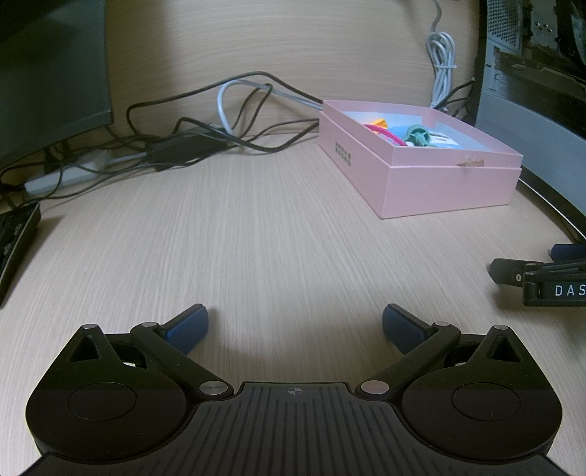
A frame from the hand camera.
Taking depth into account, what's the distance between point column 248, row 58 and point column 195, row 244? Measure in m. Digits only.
0.299

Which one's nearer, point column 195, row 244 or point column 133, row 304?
point column 133, row 304

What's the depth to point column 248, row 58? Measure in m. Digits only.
0.331

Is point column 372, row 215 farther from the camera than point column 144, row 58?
Nope

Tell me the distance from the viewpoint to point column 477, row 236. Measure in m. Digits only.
0.212

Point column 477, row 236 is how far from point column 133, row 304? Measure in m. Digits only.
0.286

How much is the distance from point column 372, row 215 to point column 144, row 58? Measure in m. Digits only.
0.390

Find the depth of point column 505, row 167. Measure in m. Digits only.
0.222

